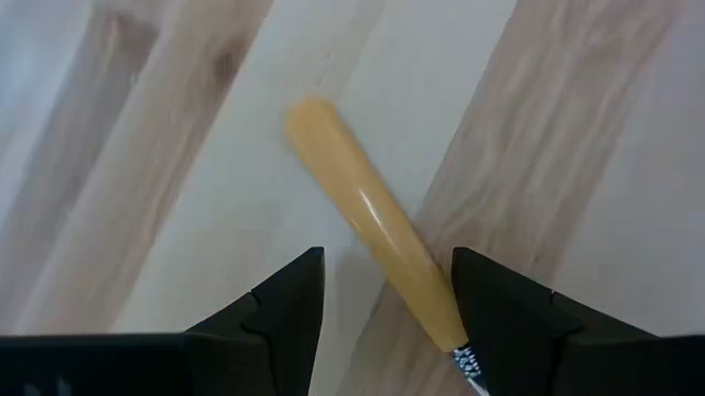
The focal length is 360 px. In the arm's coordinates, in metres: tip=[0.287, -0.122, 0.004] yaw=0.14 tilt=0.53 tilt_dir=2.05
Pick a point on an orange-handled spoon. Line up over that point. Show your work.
Orange-handled spoon: pixel (375, 238)
Where the gripper would land: (391, 263)
Offset right in the image ≈ -0.005 m
Offset up in the image ≈ 0.008 m
Image right, in the arm's axes = (cos(yaw), sin(yaw)) = (cos(0.14), sin(0.14)) = (0.990, 0.140)
Image up, in the arm's axes = (-sin(yaw), cos(yaw)) = (-0.140, 0.990)
Move = offset right × image right + offset up × image up = -0.005 × (0.990, 0.140) + 0.008 × (-0.140, 0.990) = (-0.006, 0.007) m
Target = tip + move = (0.287, -0.122) + (-0.006, 0.007) = (0.281, -0.115) m
Distance to move = √((-0.006)² + 0.007²) = 0.009 m
Lined up to begin with (within 0.02 m)? 0.009 < 0.02, so yes
